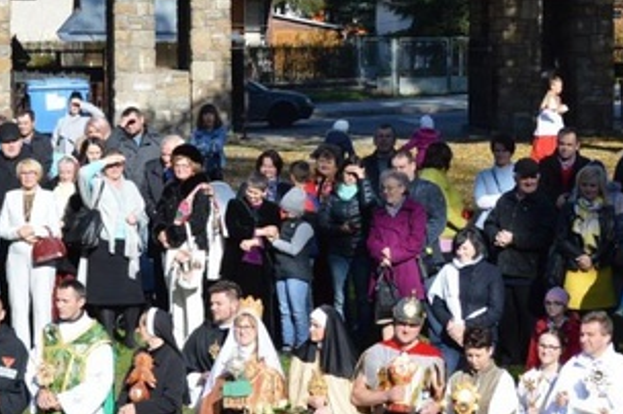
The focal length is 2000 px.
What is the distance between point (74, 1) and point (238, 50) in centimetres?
955

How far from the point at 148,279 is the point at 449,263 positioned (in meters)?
2.96

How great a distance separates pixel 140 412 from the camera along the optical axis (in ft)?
40.0

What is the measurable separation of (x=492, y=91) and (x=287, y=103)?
6.97m

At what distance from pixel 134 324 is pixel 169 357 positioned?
3570 mm

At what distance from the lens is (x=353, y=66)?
4632 centimetres

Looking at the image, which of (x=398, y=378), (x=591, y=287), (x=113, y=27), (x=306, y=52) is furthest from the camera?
(x=306, y=52)

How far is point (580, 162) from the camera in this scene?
16.3 metres

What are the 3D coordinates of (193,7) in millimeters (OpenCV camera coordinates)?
(-1656, -2805, 28061)

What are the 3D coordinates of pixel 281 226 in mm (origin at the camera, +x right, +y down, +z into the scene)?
(-226, 147, 15276)

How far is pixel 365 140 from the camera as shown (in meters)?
28.6

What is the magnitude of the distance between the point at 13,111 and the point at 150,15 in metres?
2.40

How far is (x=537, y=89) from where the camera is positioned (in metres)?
29.2

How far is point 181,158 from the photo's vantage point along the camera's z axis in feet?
50.7

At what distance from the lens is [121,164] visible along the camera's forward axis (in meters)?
15.3

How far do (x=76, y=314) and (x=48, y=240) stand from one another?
2.87 metres

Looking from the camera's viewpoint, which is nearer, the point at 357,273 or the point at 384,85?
the point at 357,273

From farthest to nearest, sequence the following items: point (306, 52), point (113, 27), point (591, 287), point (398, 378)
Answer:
1. point (306, 52)
2. point (113, 27)
3. point (591, 287)
4. point (398, 378)

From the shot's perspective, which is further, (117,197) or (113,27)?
(113,27)

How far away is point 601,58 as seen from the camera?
96.4 ft

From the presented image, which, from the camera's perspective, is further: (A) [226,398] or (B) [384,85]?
(B) [384,85]

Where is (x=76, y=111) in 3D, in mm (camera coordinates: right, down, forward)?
(-2204, -896, 18840)

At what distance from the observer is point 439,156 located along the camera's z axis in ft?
52.4
